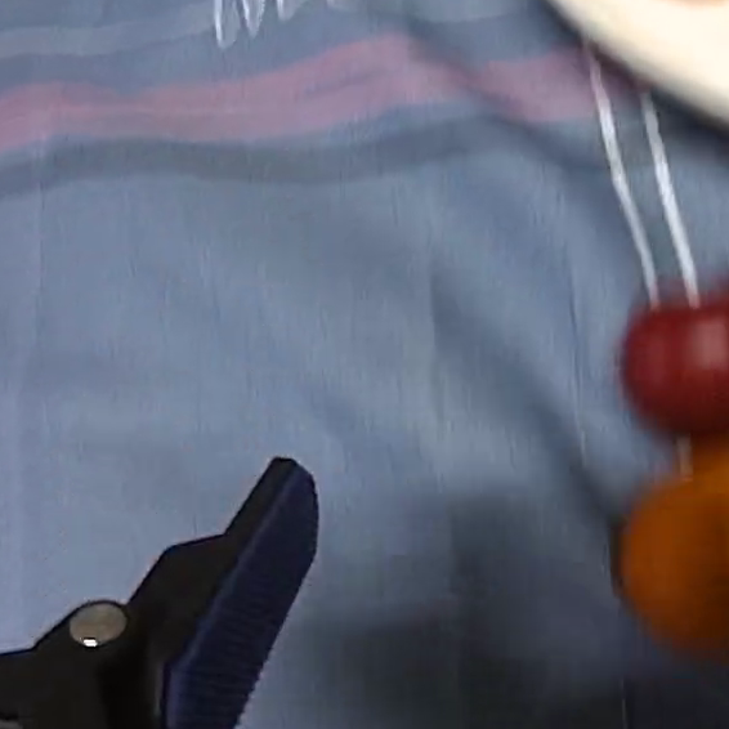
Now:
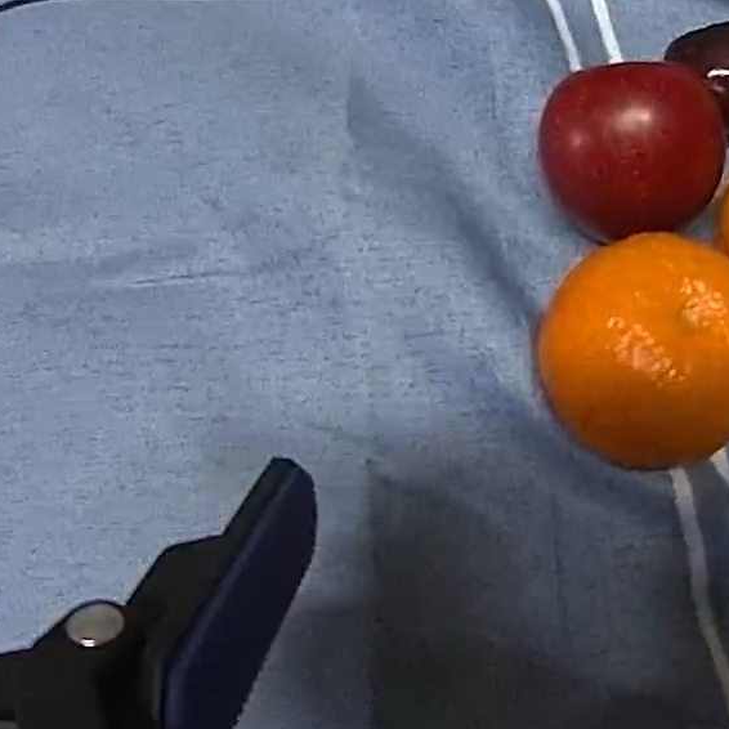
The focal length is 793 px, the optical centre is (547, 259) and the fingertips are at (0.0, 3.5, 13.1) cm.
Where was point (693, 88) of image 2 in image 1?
out of view
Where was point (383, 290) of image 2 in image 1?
[471, 486]
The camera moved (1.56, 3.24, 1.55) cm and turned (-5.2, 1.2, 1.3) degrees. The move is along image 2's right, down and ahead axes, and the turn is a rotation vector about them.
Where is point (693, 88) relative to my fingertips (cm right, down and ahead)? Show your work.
Match in image 1: out of view, so can't triangulate
Depth: about 16.7 cm
Right of the camera: about 3.2 cm
Down from the camera: about -3.7 cm
Offset = (right, down, depth) - fingertips = (3.2, -3.7, 16.7) - (0.0, 3.5, 13.1) = (3.2, -7.2, 3.6) cm
Between the fingers? no
